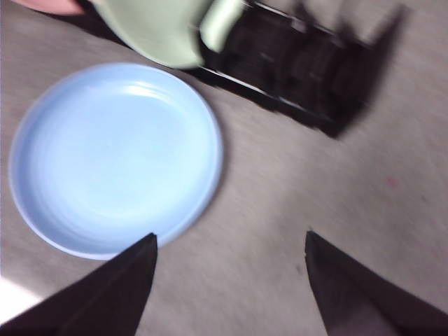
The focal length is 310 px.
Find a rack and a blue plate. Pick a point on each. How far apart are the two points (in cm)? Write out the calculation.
Rack: at (301, 66), depth: about 35.2 cm
Blue plate: at (113, 157), depth: about 33.1 cm
Difference in the image plane: about 22.6 cm
Depth difference = 35.2 - 33.1 = 2.1 cm
Distance = sqrt(difference in the image plane^2 + depth difference^2) = sqrt(22.6^2 + 2.1^2) = 22.7 cm
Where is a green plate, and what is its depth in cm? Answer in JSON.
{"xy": [162, 24], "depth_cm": 32.1}
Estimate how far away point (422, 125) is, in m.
0.348
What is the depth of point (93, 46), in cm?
37.6
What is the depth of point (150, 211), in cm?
31.3
